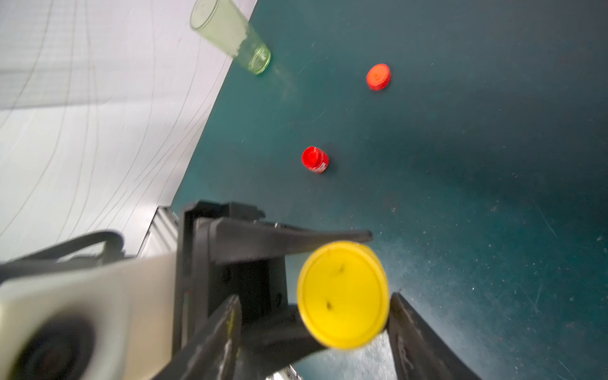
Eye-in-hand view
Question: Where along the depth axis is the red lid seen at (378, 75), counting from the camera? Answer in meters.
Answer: Roughly 0.321m.

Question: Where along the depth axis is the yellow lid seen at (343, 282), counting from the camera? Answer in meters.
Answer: Roughly 0.080m.

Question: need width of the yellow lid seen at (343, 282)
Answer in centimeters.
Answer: Roughly 3.4cm.

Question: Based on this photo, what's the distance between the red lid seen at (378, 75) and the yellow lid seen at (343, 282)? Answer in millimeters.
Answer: Roughly 319mm.

